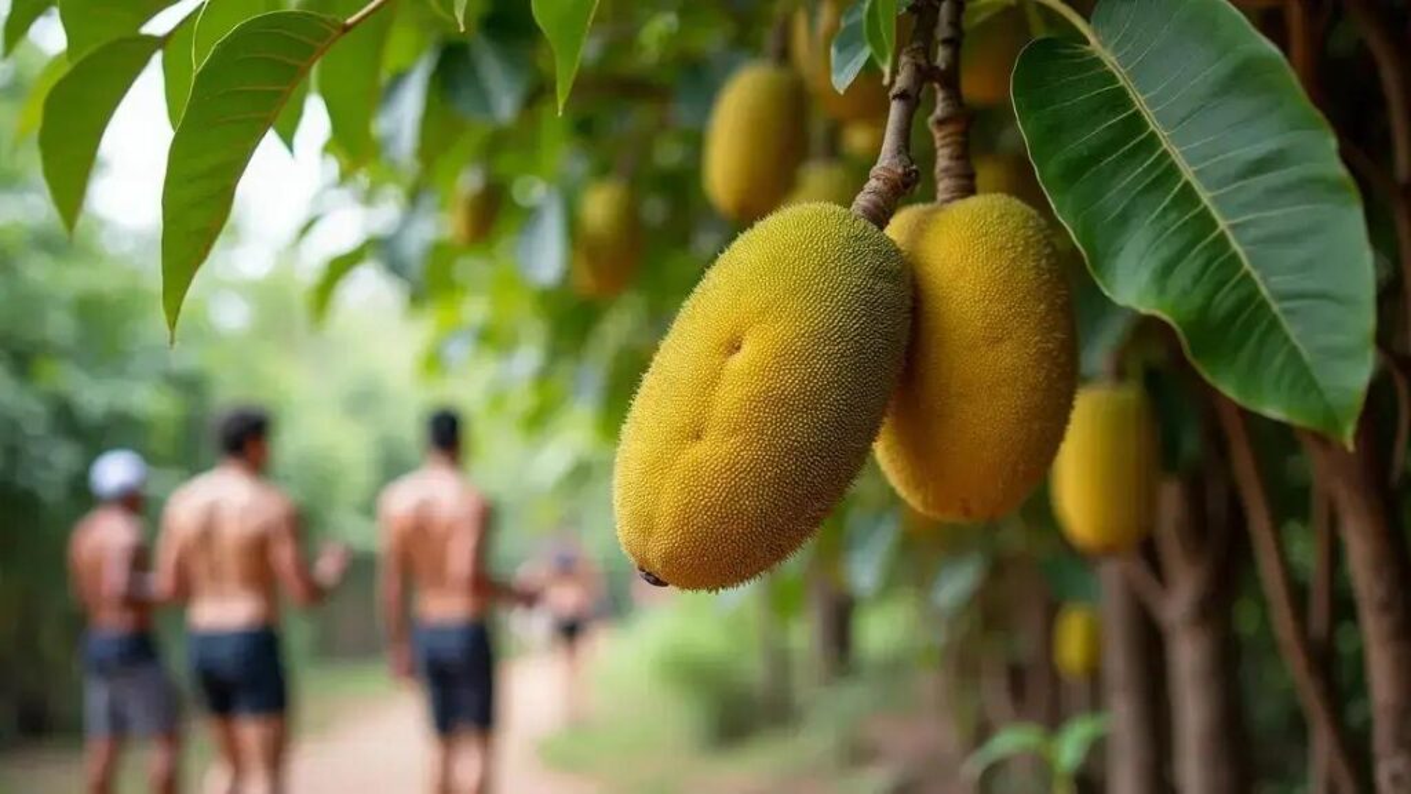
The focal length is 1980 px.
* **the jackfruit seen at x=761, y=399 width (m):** 0.18
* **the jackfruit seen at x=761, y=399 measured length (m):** 0.31
